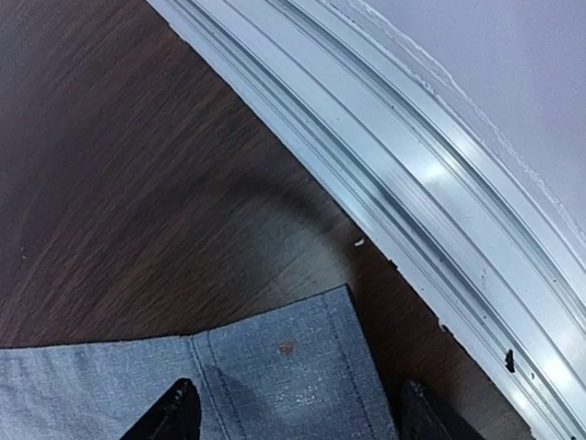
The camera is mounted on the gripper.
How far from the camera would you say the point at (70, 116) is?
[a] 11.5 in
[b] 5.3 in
b
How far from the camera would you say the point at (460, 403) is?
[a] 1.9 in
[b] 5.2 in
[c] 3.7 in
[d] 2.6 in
c
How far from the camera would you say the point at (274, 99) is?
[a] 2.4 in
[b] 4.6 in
b
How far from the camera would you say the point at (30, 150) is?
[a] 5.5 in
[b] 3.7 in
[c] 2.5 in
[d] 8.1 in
a
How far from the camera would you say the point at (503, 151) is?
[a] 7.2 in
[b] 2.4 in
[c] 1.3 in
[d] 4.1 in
d
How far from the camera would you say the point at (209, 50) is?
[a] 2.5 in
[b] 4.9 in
b
